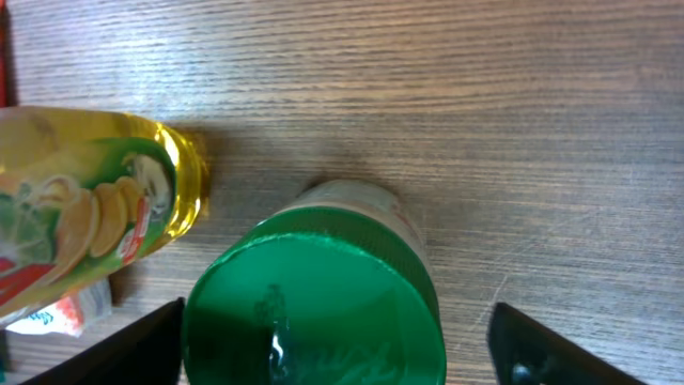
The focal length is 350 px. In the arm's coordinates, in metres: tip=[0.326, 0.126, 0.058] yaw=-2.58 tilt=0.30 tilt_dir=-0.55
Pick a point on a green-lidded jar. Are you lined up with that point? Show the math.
Green-lidded jar: at (312, 310)
Going straight down, the gripper lands at: (337, 318)
Offset right in the image ≈ -0.003 m
Offset up in the image ≈ 0.010 m
Image right, in the arm's axes = (cos(yaw), sin(yaw)) = (cos(-2.58), sin(-2.58)) = (-0.846, -0.533)
Image up, in the arm's axes = (-sin(yaw), cos(yaw)) = (0.533, -0.846)
Move = offset right * image right + offset up * image up = -0.003 * (-0.846, -0.533) + 0.010 * (0.533, -0.846) = (0.008, -0.007) m
Target = tip + move = (0.326, 0.126) + (0.008, -0.007) = (0.334, 0.119) m
Distance to move = sqrt(0.008^2 + (-0.007)^2) = 0.011 m
Lined up (within 0.02 m)? 0.011 < 0.02, so yes
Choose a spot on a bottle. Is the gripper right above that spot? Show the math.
Bottle: at (103, 171)
Going straight down, the gripper lands at: (337, 318)
Offset right in the image ≈ -0.080 m
Offset up in the image ≈ 0.038 m
Image right, in the arm's axes = (cos(yaw), sin(yaw)) = (cos(-2.58), sin(-2.58)) = (-0.846, -0.533)
Image up, in the arm's axes = (-sin(yaw), cos(yaw)) = (0.533, -0.846)
Move = offset right * image right + offset up * image up = -0.080 * (-0.846, -0.533) + 0.038 * (0.533, -0.846) = (0.088, 0.010) m
Target = tip + move = (0.326, 0.126) + (0.088, 0.010) = (0.414, 0.136) m
Distance to move = sqrt(0.088^2 + 0.010^2) = 0.089 m
Lined up (within 0.02 m)? 0.089 >= 0.02, so no
